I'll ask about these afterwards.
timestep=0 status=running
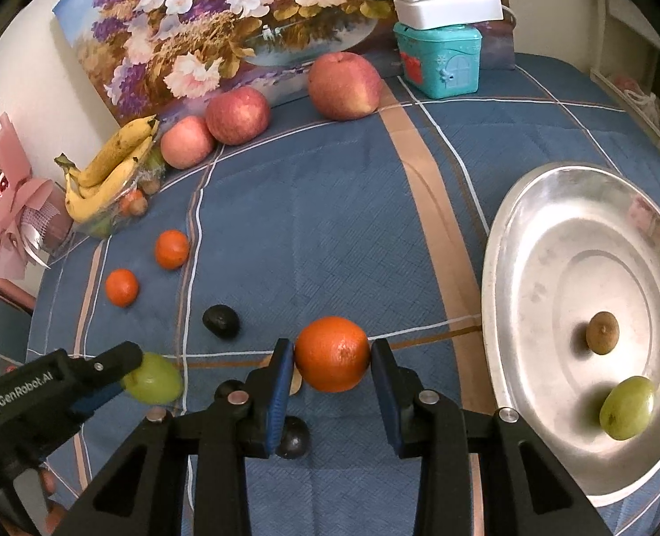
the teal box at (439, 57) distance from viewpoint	0.192 meters
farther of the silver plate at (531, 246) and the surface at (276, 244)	the surface at (276, 244)
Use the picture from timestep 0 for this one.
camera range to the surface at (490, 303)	0.115 meters
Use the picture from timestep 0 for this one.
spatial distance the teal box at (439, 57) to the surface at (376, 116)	0.095 meters
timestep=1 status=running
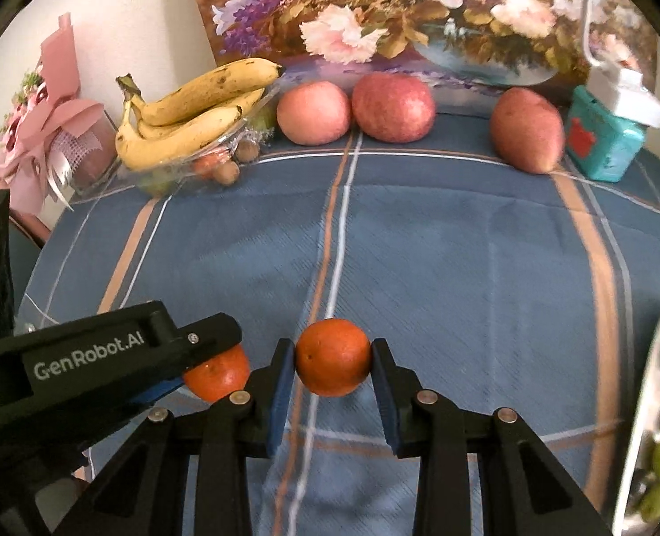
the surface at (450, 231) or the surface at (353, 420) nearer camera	the surface at (353, 420)
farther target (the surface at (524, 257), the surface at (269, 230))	the surface at (269, 230)
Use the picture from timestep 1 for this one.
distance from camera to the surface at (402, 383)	0.082 meters
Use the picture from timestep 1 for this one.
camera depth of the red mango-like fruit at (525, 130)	0.157 meters
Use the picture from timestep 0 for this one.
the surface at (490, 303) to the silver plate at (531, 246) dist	0.071 meters
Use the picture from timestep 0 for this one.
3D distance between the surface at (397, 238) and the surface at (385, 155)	0.079 meters
